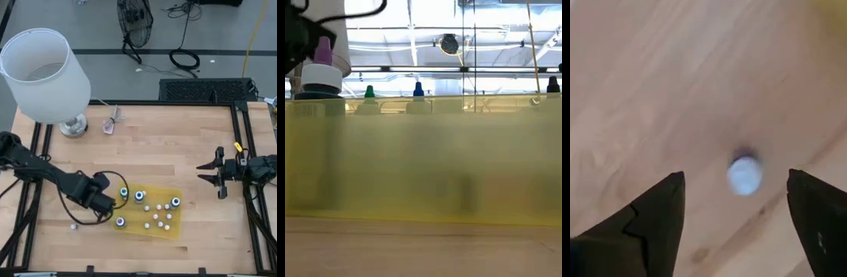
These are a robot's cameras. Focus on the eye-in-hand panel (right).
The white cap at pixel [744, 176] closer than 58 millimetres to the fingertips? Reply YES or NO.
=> YES
